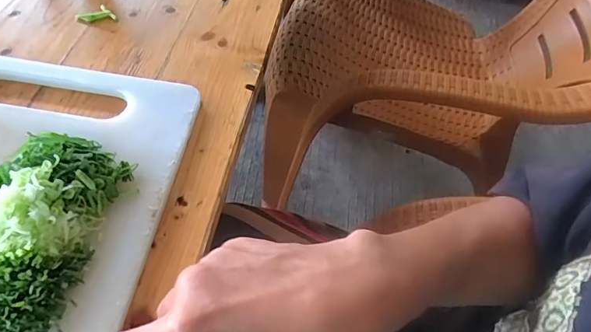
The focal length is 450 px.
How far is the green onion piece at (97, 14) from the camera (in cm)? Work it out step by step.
Edges: (76, 19), (116, 15)
True size ~ 4.1 cm
Apparent size = sqrt((116 - 76)**2 + (19 - 15)**2) = 40 px
Depth = focal length * true size / apparent size = 450 * 4.1 / 40 = 46.1 cm
